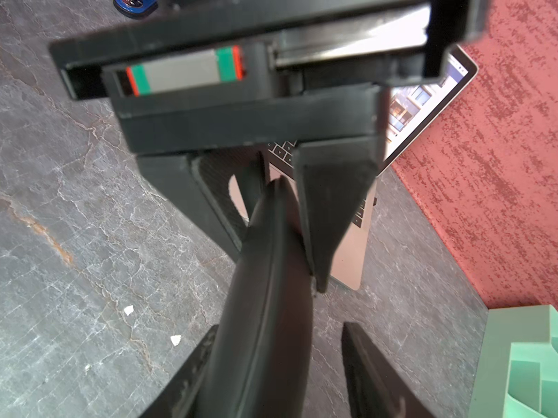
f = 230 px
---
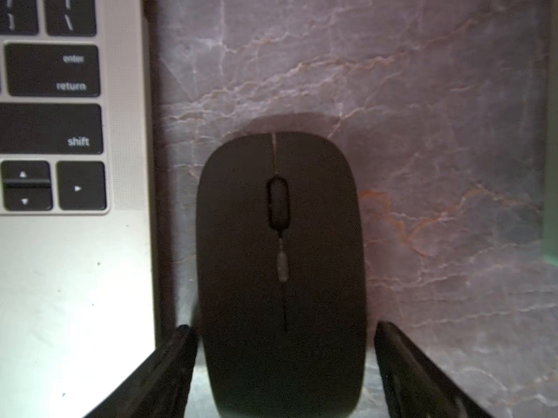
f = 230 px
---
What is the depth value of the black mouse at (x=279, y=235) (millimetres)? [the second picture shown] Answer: The depth is 80 millimeters.
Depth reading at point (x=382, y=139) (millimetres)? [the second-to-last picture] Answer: It's roughly 53 millimeters from the lens.
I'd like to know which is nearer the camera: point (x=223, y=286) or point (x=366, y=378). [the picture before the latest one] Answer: Point (x=366, y=378), it seems.
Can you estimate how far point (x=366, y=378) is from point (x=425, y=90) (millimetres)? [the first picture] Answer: Roughly 414 millimeters.
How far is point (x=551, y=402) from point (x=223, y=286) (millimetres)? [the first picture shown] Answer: I'd say 472 millimeters.
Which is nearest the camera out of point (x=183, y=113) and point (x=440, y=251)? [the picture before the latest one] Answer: Point (x=183, y=113), by the look of it.
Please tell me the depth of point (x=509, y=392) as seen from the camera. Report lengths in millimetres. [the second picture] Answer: Its depth is about 107 millimeters.
